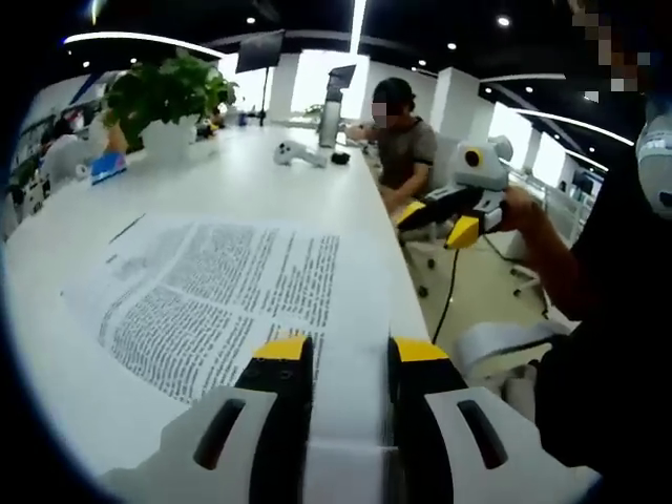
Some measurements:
Query: depth check: the printed page at x=210, y=289 vs the spot at x=400, y=306, which is farther
Result: The spot at x=400, y=306
Query: Please report the distance between the lens and the spot at x=308, y=83.
Result: 390 centimeters
Query: Distance of the spot at x=478, y=172 from the lens?
Result: 24 centimeters
Query: The spot at x=205, y=264 or the seated person at x=404, y=142: which one is farther away from the camera?
Result: The seated person at x=404, y=142
Query: Tell me how far into the scene the spot at x=447, y=258 sits, measured from the camera.
Result: 177 centimeters
Query: Estimate depth: the spot at x=345, y=380.
Result: 10 centimeters
Query: What is the true 3D distance from the spot at x=478, y=172 to the spot at x=400, y=306?
Result: 21 centimeters
